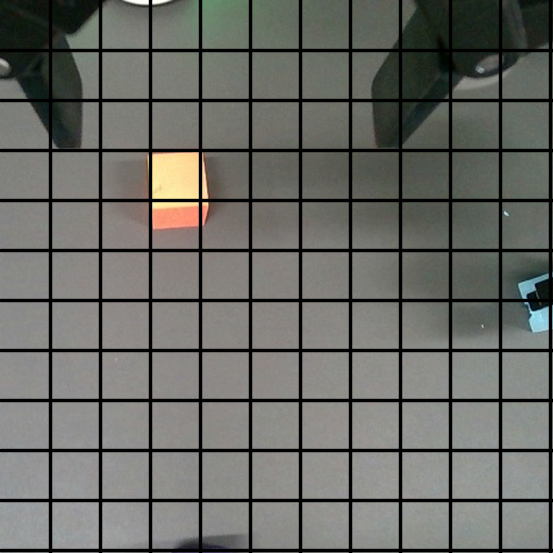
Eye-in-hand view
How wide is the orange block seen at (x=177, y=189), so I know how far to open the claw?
That'd be about 6.2 centimeters.

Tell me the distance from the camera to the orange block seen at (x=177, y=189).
Roughly 52.5 centimeters.

